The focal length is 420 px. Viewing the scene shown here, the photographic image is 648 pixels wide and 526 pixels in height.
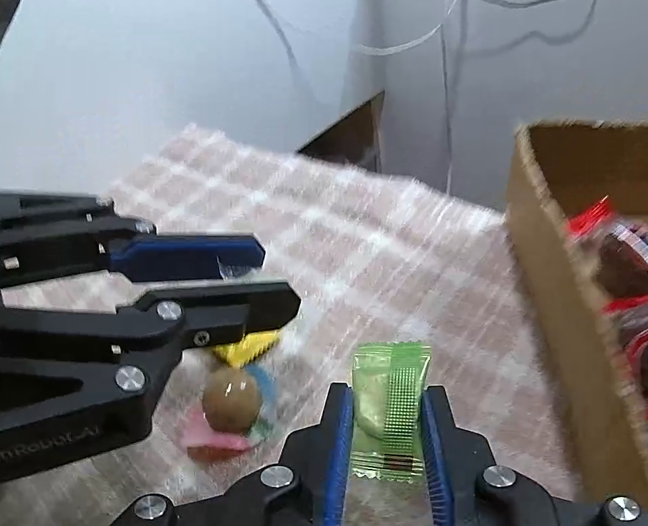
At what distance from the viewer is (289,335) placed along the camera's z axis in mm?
195

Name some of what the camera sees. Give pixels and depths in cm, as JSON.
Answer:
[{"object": "green snack packet", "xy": [389, 406], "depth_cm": 11.4}]

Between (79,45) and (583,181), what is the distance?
0.40 m

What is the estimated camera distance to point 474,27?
50.6cm

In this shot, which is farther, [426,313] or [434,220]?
[434,220]

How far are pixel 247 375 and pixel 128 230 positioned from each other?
79mm

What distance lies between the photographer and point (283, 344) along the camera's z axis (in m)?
0.19

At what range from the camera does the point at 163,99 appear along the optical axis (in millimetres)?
372

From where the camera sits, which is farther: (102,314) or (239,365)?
(239,365)

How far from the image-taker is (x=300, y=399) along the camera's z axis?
172mm

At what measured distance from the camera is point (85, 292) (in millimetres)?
247

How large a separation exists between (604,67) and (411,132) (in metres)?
0.36

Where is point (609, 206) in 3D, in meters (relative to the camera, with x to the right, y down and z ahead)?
(0.169, -0.037, 0.205)

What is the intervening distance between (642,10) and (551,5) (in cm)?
12.5

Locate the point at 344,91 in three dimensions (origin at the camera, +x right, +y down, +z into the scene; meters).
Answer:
(0.026, -0.265, 0.601)

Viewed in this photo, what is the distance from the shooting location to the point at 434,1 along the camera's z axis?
1.683ft

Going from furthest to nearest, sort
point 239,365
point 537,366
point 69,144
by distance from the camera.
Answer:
1. point 69,144
2. point 239,365
3. point 537,366

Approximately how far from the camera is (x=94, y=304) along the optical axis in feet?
0.78
